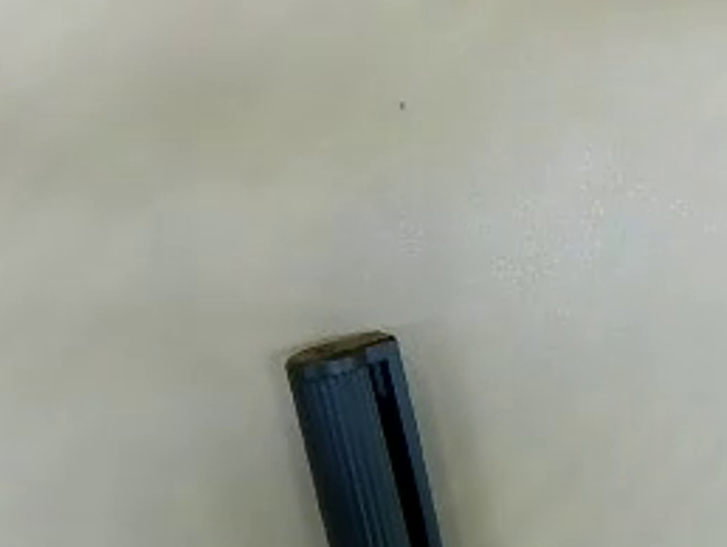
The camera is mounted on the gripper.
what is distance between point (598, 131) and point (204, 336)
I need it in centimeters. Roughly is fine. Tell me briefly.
Around 6 centimetres.
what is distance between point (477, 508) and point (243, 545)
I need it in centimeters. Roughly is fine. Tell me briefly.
Around 4 centimetres.
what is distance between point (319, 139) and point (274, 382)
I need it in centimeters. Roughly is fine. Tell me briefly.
Around 4 centimetres.
